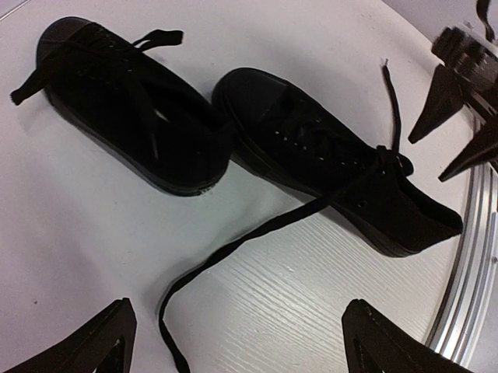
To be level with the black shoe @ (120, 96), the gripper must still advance 12 cm.
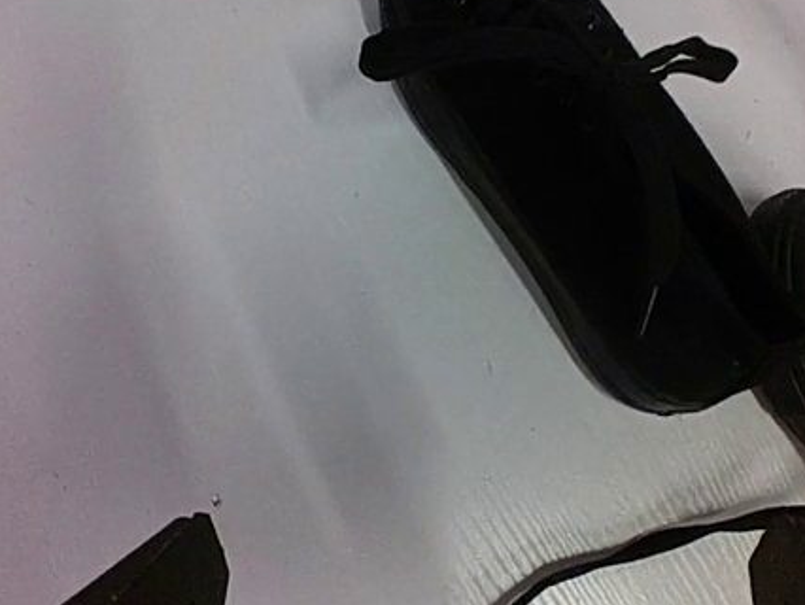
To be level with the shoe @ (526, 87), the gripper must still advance 17 cm.
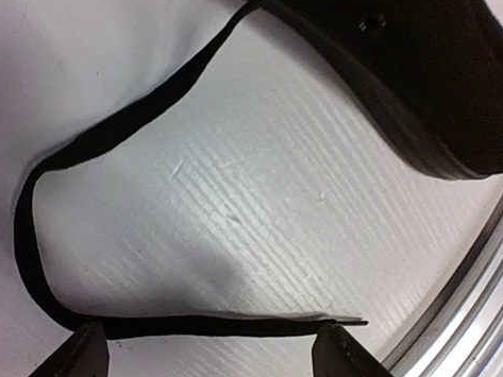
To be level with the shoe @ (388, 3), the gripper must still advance 4 cm.
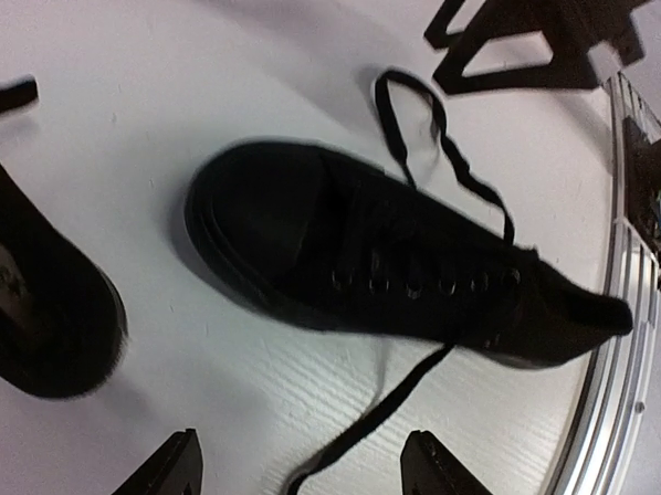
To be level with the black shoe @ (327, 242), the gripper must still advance 8 cm.
